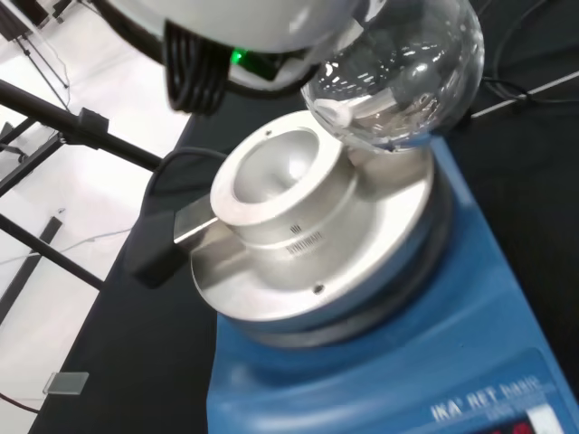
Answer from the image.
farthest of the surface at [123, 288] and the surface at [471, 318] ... surface at [123, 288]
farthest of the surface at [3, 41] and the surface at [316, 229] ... surface at [3, 41]
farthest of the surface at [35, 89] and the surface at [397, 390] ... surface at [35, 89]
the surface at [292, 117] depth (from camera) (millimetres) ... 299
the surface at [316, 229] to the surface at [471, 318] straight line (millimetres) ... 79
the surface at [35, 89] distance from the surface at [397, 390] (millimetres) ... 4057
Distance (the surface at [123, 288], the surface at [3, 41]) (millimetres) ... 4450
